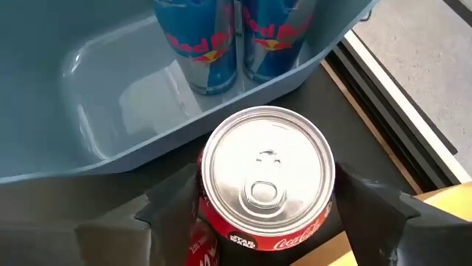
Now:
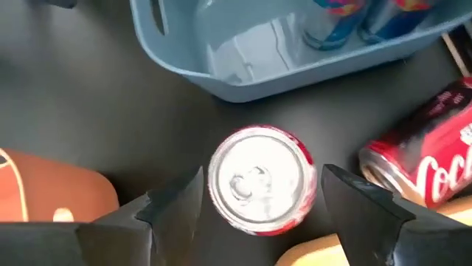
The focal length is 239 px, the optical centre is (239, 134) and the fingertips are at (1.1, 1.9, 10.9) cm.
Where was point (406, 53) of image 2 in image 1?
[297, 84]
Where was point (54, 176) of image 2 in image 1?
out of view
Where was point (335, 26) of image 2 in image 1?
[209, 72]
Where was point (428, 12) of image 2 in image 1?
[299, 43]
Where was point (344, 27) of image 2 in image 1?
[224, 69]
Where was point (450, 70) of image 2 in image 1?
[337, 93]
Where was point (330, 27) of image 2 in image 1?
[205, 74]
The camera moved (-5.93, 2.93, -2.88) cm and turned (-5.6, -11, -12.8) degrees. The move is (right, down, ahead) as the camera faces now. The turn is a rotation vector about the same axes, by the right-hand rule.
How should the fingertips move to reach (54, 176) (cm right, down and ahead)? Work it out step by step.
Same point in image 1: out of view, so can't triangulate
Estimated depth ≈ 19.0 cm
Right of the camera ≈ -14.9 cm
Down from the camera ≈ 3.4 cm
From the fingertips = (right, down, depth) - fingertips = (-14.9, 3.4, 19.0) - (1.1, 1.9, 10.9) = (-16.0, 1.5, 8.1) cm
Between the fingers? no
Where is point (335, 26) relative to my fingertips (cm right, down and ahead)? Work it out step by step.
Same point in image 1: (209, 72)
Lens distortion: small
Corrected for the turn = (209, 72) rotated by (5.6, 11, 12.8) degrees = (272, 46)
Shift in x = 272 - 335 = -63 px
Pixels from centre = 272 - 239 = 33 px
Depth = (focal length · move right - pixels from centre · move ahead) / shift = (239 · (-5.93) - 33 · (-2.88)) / (-63) = (-1417.27 - (-95.04)) / (-63) = -1322.23 / (-63) = 21.0 cm
Right of the camera ≈ 8.6 cm
Down from the camera ≈ -9.6 cm
From the fingertips = (right, down, depth) - fingertips = (8.6, -9.6, 21.0) - (1.1, 1.9, 10.9) = (7.5, -11.5, 10.1) cm
Between the fingers? no
